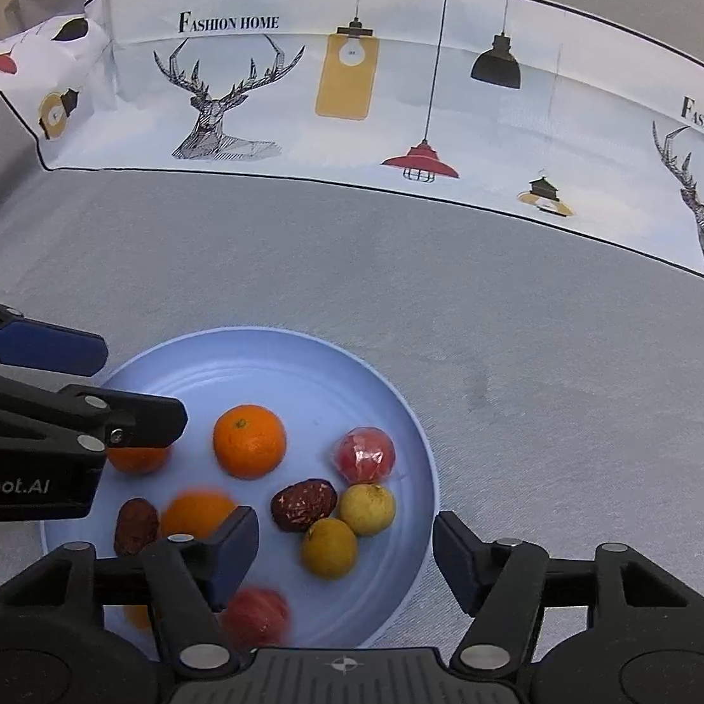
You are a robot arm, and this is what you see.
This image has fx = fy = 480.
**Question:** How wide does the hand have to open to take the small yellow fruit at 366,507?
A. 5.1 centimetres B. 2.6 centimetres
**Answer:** B.

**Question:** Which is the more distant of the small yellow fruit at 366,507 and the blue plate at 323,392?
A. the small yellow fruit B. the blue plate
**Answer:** B.

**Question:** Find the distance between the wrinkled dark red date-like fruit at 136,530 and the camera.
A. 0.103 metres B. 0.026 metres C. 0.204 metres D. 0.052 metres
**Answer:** C.

